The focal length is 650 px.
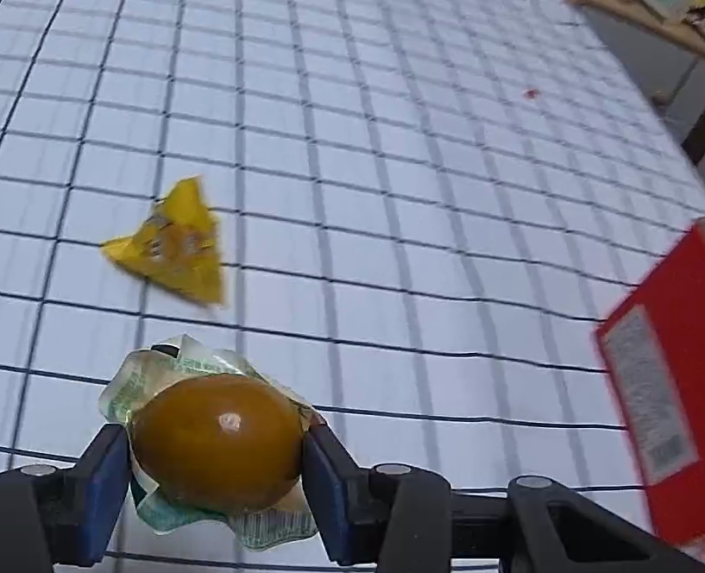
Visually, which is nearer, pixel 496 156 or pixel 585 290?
pixel 585 290

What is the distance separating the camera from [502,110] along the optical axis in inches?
21.04

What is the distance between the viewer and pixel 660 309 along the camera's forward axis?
0.34 m

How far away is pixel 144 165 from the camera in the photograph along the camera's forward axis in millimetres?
348

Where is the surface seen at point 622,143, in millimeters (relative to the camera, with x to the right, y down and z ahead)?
(271, -136, 588)

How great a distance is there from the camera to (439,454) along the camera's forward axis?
304 millimetres

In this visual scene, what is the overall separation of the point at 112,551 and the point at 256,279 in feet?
0.51

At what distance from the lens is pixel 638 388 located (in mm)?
355

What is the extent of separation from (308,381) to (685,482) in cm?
21.7

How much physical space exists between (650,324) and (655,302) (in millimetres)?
13

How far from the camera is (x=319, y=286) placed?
0.34 meters

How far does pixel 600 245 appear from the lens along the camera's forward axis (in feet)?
1.52

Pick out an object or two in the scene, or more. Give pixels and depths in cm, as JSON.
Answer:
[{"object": "wrapped brown egg snack", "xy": [217, 451], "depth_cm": 13.0}, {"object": "red cardboard box", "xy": [677, 391], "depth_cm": 32.6}, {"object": "wooden shelf", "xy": [631, 11], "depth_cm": 84.8}, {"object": "yellow triangular packet", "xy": [174, 245], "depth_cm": 28.6}]

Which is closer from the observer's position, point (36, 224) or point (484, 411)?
point (36, 224)

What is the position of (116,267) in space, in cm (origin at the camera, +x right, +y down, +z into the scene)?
(-11.5, -1.0, 30.0)

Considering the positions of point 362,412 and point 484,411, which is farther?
point 484,411

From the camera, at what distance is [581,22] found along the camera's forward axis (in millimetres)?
761

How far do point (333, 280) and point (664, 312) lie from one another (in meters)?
0.19
